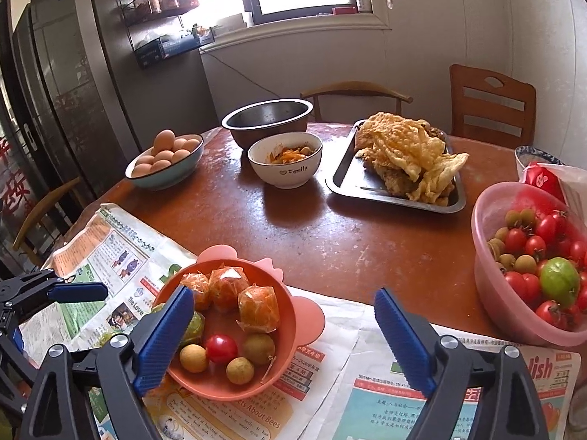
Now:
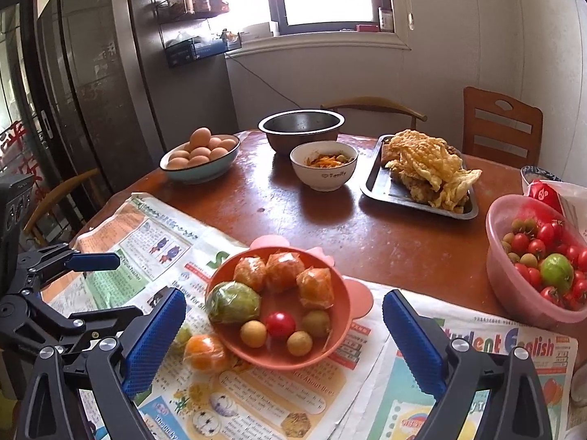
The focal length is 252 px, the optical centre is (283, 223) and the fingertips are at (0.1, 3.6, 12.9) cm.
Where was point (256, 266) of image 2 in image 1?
[198, 284]
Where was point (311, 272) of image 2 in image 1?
[251, 291]
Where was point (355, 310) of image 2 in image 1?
[301, 334]
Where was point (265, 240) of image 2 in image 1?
[212, 251]
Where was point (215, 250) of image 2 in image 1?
[168, 263]
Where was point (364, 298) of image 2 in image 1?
[315, 320]
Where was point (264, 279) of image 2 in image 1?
[208, 297]
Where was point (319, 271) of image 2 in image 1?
[260, 290]
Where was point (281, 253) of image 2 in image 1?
[224, 267]
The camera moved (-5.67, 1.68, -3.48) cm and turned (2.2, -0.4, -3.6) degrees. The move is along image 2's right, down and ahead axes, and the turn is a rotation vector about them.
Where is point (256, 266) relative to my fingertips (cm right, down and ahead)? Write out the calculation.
Same point in image 1: (198, 284)
Lens distortion: too large to triangulate
Depth by eye ~ 26.3 cm
Right of the camera = (x - centre x) * depth / focal length = (256 - 283) * 26.3 / 252 = -2.8 cm
Down from the camera = (y - centre y) * depth / focal length = (266 - 223) * 26.3 / 252 = 4.5 cm
From the fingertips = (right, down, depth) - fingertips = (-2.8, 4.5, 26.3) - (0.1, 3.6, 12.9) = (-2.9, 0.9, 13.4) cm
Between the fingers? no
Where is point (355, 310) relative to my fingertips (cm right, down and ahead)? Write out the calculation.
Same point in image 1: (301, 334)
Lens distortion: too large to triangulate
Depth by eye ~ 21.8 cm
Right of the camera ~ 6.7 cm
Down from the camera ~ 8.1 cm
From the fingertips = (right, down, depth) - fingertips = (6.7, 8.1, 21.8) - (0.1, 3.6, 12.9) = (6.6, 4.5, 8.9) cm
Between the fingers? no
